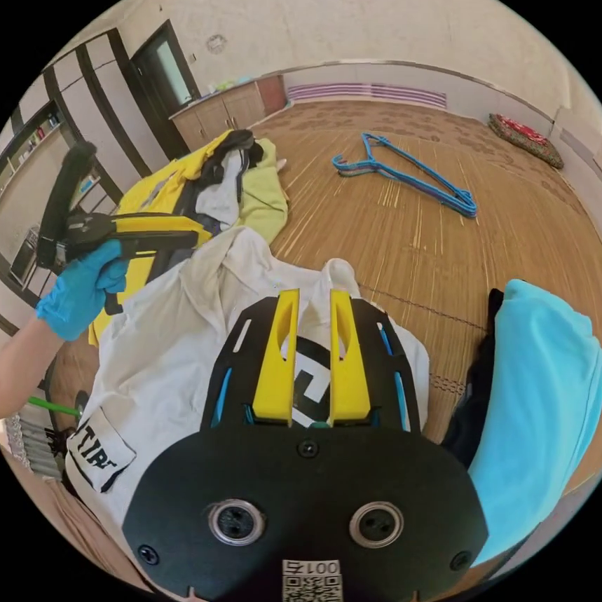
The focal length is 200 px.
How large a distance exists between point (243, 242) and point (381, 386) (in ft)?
1.078

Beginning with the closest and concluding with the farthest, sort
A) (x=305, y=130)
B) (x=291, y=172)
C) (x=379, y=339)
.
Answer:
(x=379, y=339)
(x=291, y=172)
(x=305, y=130)

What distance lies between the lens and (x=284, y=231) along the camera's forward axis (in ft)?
1.209

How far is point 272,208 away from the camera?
391 millimetres

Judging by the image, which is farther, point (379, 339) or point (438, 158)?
point (438, 158)

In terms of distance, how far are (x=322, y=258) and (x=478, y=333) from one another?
276mm

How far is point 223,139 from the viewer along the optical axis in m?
0.364

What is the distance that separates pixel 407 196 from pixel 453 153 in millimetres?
446

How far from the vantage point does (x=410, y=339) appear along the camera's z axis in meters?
0.216

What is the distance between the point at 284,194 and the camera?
0.394 metres

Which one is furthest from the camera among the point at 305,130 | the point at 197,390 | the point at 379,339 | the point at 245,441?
the point at 305,130

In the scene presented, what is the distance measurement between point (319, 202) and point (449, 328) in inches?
13.87

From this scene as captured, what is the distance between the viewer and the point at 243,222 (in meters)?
0.399

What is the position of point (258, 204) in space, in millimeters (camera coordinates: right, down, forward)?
(-94, -208, 393)

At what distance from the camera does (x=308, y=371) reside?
0.228m

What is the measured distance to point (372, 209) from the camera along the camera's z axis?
14.30 inches

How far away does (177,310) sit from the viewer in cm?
28.8

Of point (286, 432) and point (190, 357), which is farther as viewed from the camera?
point (190, 357)

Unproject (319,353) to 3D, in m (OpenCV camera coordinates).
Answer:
(0.022, 0.064, 0.235)

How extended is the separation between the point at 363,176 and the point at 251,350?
516 millimetres

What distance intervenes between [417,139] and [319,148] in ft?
1.370

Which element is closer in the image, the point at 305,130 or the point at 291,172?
the point at 291,172

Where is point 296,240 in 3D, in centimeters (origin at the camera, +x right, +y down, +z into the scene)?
(-0.8, -11.2, 35.2)
